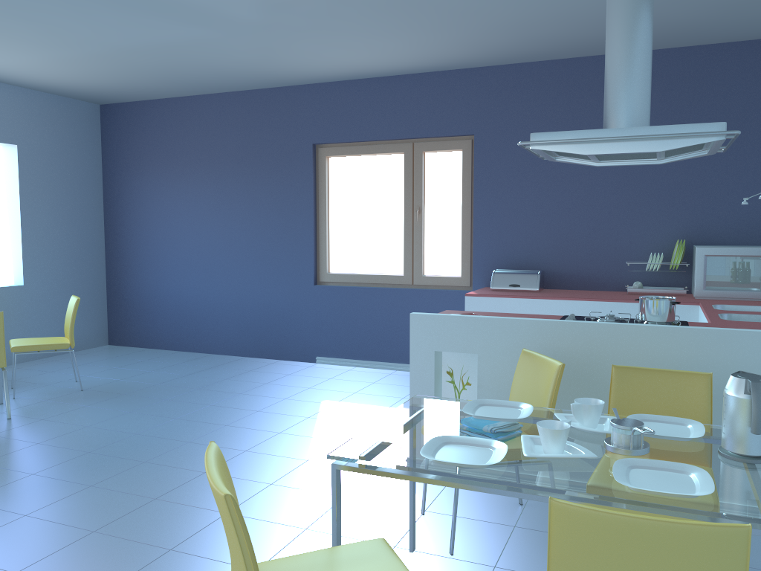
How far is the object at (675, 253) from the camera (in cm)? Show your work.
Edge pixels: (676, 241), (672, 270)
Actual size: about 20.4 cm
Apparent size = sqrt((676 - 672)^2 + (270 - 241)^2) = 29 px
Focal length: about 660 px
Depth = focal length * actual size / apparent size = 660 * 20.4 / 29 = 464.3 cm
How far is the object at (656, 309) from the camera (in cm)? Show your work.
Edge pixels: (639, 302), (679, 302)
Actual size: about 18.5 cm
Apparent size = 679 - 639 = 40 px
Depth = focal length * actual size / apparent size = 660 * 18.5 / 40 = 305.2 cm
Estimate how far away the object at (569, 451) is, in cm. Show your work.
Edge pixels: (522, 450), (597, 455)
Actual size: about 21.0 cm
Apparent size = sqrt((597 - 522)^2 + (455 - 450)^2) = 75 px
Depth = focal length * actual size / apparent size = 660 * 21.0 / 75 = 184.8 cm
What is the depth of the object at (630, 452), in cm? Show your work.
Edge pixels: (604, 444), (649, 451)
Actual size: about 13.0 cm
Apparent size = sqrt((649 - 604)^2 + (451 - 444)^2) = 46 px
Depth = focal length * actual size / apparent size = 660 * 13.0 / 46 = 186.5 cm
